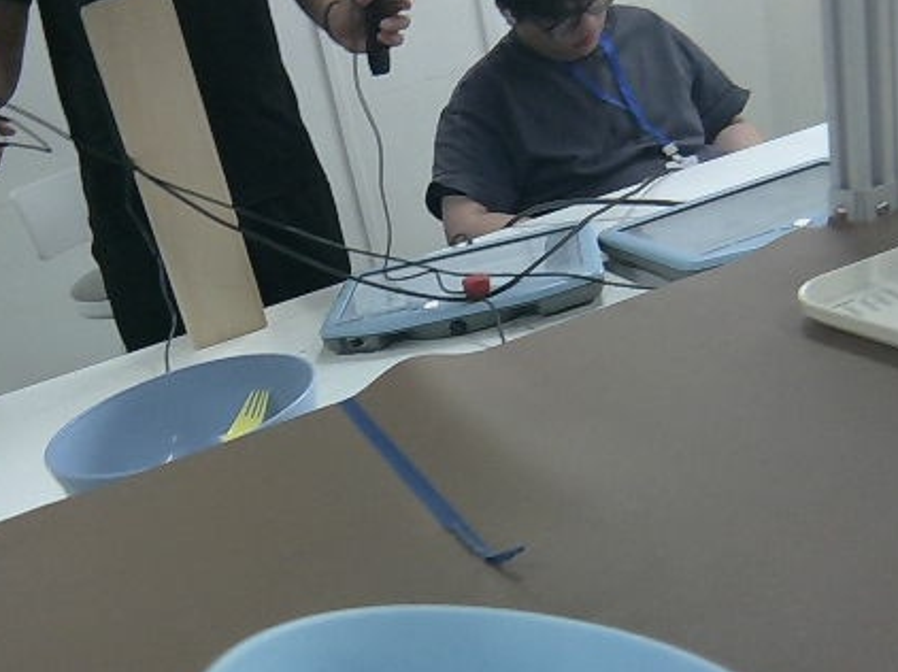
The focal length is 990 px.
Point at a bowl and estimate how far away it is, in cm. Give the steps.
Pixel: (175, 415)
Endpoints: (45, 462), (311, 365)
Size in the image = √((311 - 45)² + (462 - 365)²) = 283 px
Real size ≈ 21.5 cm
Distance = focal length × real size / size in the image = 990 × 21.5 / 283 = 75.2 cm
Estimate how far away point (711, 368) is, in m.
0.56
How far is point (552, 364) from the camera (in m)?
0.63
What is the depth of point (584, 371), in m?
0.61
